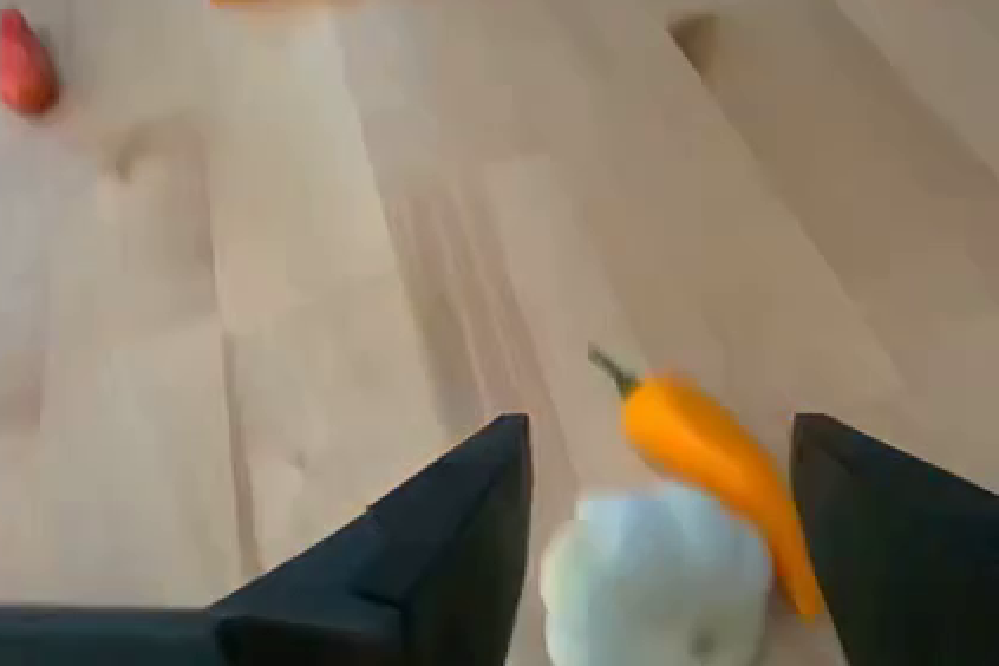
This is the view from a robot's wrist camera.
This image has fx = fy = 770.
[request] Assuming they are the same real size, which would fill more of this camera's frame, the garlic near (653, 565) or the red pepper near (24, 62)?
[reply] the garlic
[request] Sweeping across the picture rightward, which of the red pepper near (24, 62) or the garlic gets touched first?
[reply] the red pepper
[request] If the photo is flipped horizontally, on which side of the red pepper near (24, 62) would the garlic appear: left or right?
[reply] left
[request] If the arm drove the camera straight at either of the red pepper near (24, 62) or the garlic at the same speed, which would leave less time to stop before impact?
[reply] the garlic
